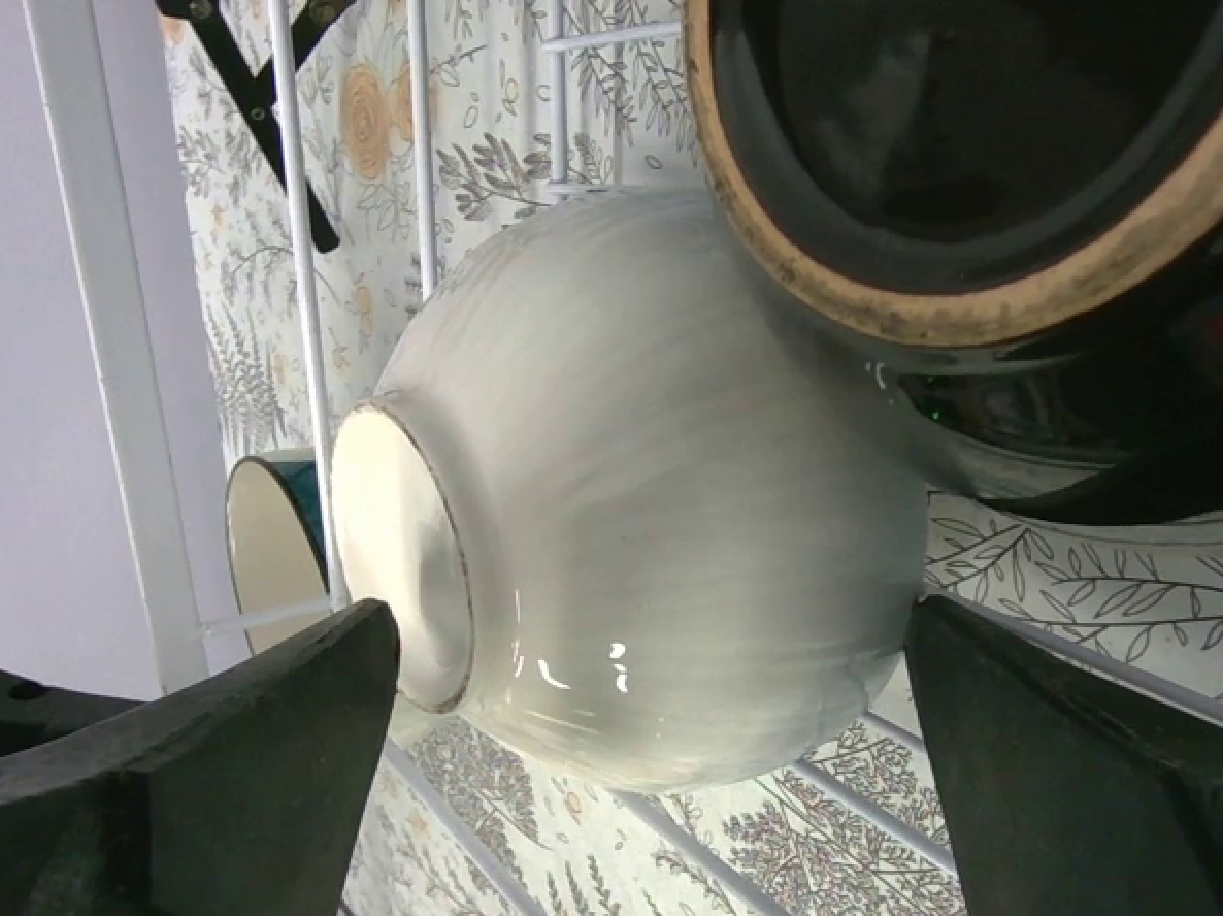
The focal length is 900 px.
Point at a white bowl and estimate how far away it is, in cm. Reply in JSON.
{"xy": [632, 531], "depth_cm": 12.3}
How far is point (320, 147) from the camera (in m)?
0.350
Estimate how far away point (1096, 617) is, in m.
0.154
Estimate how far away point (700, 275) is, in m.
0.128
